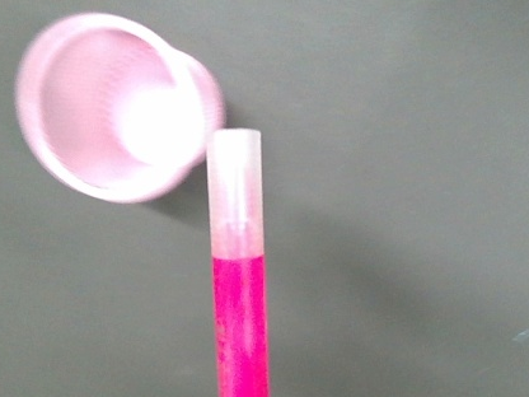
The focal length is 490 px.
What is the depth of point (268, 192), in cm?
35.3
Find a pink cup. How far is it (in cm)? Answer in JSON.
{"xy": [118, 112], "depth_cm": 33.3}
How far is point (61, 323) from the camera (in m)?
0.398
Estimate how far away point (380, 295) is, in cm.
37.4
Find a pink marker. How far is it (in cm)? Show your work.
Pixel: (235, 159)
Opposite edges: (216, 343), (265, 342)
Size in pixels = √((265 - 216)² + (343 - 342)²) = 49 px
Real size ≈ 1.5 cm
Depth = focal length × real size / size in pixels = 490 × 1.5 / 49 = 15.0 cm
